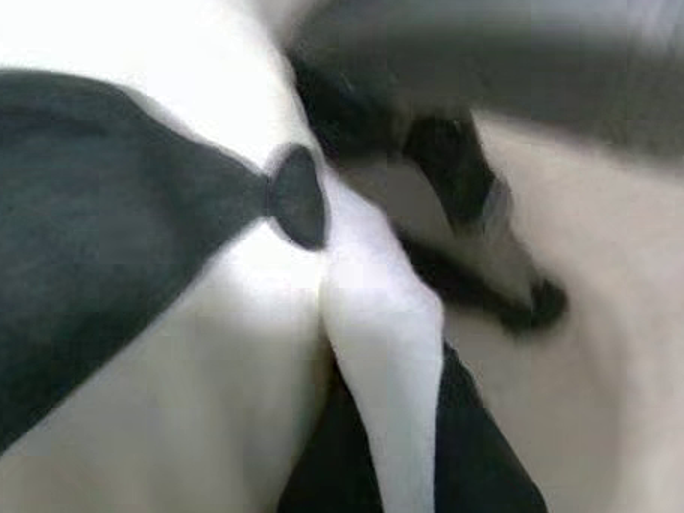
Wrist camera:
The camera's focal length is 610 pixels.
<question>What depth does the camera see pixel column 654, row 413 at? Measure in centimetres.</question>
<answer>60.7 cm</answer>
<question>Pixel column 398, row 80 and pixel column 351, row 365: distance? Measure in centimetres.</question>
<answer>25.4 cm</answer>
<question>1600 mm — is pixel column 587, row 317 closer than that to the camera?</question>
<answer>Yep</answer>
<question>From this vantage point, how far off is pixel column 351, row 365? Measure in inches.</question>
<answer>2.8 in</answer>
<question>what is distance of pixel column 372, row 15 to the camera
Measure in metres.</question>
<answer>0.297 m</answer>
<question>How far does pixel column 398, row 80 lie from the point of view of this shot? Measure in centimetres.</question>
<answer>30.3 cm</answer>
